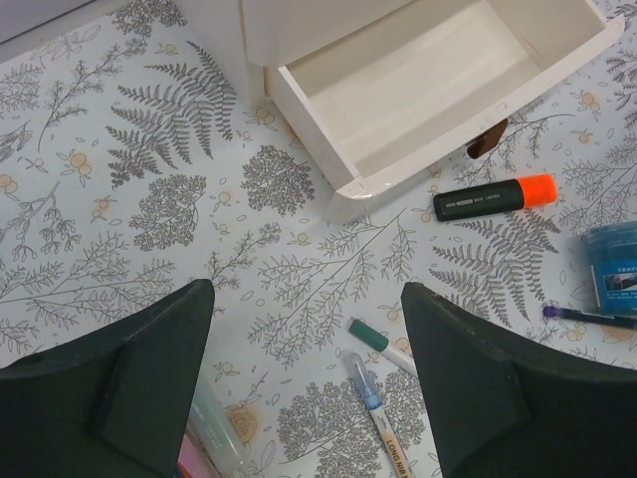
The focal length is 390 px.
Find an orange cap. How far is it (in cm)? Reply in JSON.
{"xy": [538, 188], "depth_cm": 33.1}
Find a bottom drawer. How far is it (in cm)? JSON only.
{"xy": [392, 97], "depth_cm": 34.1}
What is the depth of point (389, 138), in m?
0.334
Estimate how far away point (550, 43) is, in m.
0.336
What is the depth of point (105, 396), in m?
0.074
